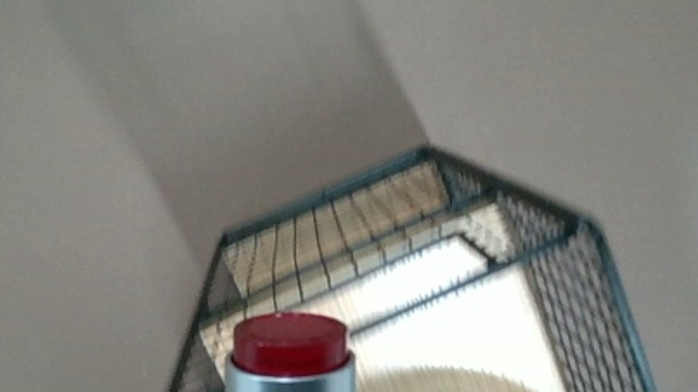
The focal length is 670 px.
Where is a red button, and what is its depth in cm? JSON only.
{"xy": [283, 346], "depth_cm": 13.1}
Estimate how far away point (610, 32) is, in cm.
43.9
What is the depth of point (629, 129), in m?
0.46
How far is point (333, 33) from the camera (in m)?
0.43
